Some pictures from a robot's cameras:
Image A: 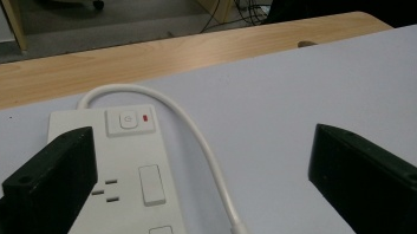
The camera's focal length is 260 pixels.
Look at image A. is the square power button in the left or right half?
Left

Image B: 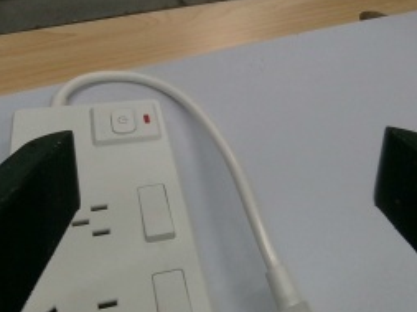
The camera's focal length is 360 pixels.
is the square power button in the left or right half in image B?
Left

